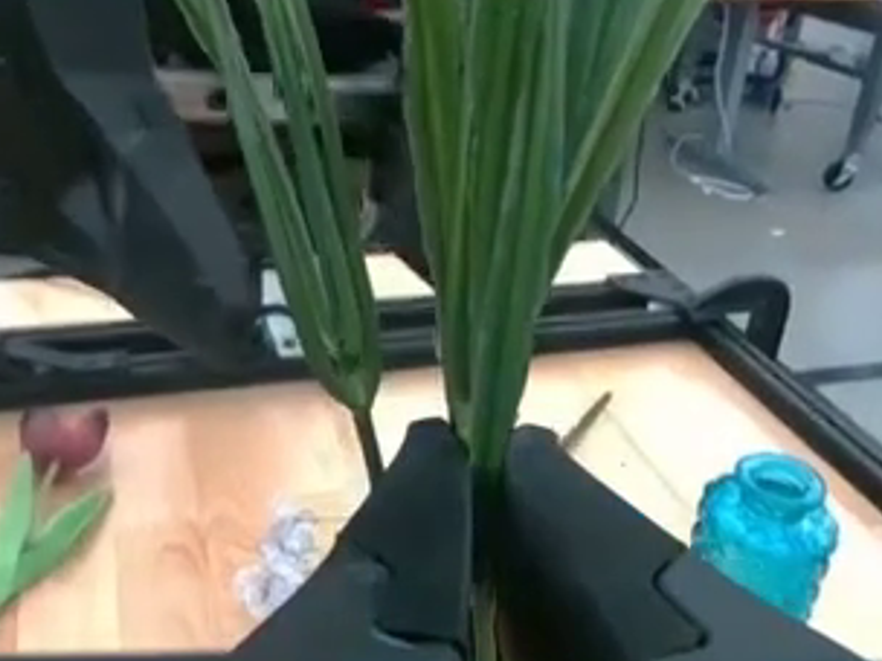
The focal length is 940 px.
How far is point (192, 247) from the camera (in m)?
0.139
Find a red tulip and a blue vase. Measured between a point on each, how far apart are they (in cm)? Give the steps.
Red tulip: at (62, 433), depth ≈ 53.1 cm
Blue vase: at (767, 534), depth ≈ 36.4 cm
Gap in the image plane ≈ 33.4 cm
Depth gap = 53.1 - 36.4 = 16.7 cm
Straight-line distance = sqrt(gap in the image plane^2 + depth gap^2) = sqrt(33.4^2 + 16.7^2) = 37.3 cm
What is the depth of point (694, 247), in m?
3.006
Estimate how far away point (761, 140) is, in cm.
402.5
